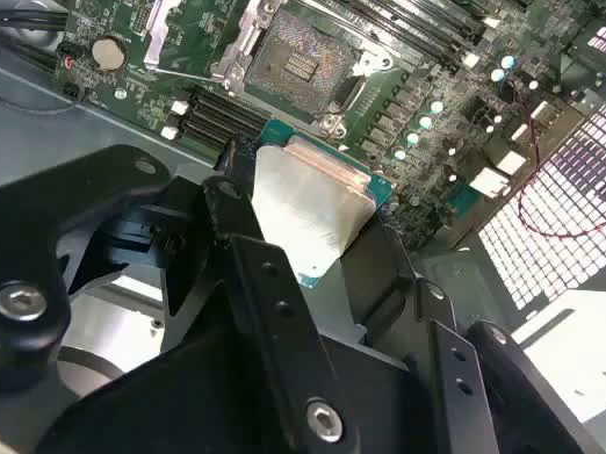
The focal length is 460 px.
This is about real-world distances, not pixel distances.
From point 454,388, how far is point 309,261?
0.080m

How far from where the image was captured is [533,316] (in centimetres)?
24.9

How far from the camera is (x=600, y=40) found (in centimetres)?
27.4

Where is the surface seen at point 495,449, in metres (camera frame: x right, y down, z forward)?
(0.031, 0.036, 0.075)

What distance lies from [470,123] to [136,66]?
0.755 ft

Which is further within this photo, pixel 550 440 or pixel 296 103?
pixel 296 103

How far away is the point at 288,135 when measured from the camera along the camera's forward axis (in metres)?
0.136

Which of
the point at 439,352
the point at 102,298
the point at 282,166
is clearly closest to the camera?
the point at 439,352

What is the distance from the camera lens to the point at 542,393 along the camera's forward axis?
0.330 ft

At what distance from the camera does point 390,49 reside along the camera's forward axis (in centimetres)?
29.3

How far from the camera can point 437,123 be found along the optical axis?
0.324m

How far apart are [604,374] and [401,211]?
357 mm

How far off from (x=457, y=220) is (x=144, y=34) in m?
0.258

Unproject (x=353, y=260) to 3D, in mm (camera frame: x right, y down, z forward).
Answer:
(16, 11, 150)

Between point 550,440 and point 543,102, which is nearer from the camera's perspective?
point 550,440

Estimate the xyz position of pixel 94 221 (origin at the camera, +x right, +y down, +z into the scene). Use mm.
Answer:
(-38, -1, 83)

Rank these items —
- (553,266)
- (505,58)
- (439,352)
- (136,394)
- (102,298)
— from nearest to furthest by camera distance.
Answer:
(136,394), (439,352), (102,298), (553,266), (505,58)

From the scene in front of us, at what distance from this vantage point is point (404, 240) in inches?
15.14

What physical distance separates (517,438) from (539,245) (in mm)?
209

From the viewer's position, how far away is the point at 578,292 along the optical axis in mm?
231

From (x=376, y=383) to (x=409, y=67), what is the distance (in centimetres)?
25.9

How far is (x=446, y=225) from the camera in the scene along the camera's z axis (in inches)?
13.74

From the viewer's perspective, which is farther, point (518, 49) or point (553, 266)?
point (518, 49)
